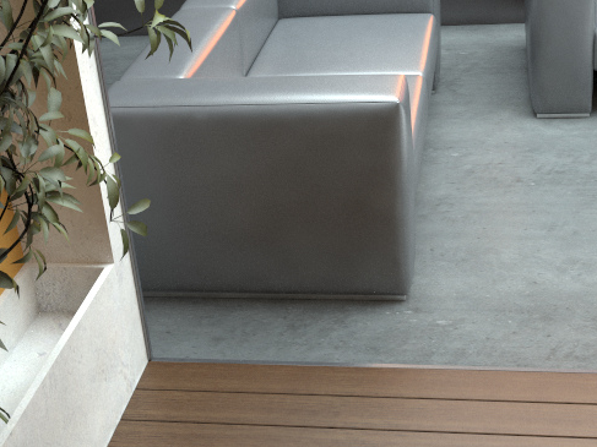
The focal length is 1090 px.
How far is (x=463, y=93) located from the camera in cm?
481

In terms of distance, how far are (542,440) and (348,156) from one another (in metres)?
0.95

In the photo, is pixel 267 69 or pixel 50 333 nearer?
pixel 50 333

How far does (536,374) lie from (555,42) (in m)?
1.82

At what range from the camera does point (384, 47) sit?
425cm

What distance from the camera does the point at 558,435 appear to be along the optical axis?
8.83ft

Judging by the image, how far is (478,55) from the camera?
206 inches

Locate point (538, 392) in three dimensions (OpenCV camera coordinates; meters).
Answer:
(0.63, 0.44, 2.85)

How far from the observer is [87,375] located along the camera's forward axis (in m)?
2.66

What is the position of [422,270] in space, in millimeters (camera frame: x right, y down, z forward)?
(394, 148, 3477)

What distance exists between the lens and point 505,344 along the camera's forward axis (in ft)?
10.1

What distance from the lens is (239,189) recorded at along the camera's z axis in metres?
3.18

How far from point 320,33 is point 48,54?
2.56 meters

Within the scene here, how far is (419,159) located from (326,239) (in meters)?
0.50

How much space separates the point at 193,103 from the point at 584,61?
1897mm

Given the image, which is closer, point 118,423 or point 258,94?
point 118,423

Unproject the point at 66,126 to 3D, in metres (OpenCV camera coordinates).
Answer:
(-0.57, -0.24, 2.68)

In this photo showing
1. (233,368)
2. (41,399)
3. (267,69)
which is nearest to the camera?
(41,399)

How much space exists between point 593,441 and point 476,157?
1.73m

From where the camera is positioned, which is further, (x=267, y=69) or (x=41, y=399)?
(x=267, y=69)

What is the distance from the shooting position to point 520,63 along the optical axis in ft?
16.7

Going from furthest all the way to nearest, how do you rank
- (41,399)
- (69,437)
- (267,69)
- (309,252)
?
(267,69)
(309,252)
(69,437)
(41,399)

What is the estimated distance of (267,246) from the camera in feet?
10.7
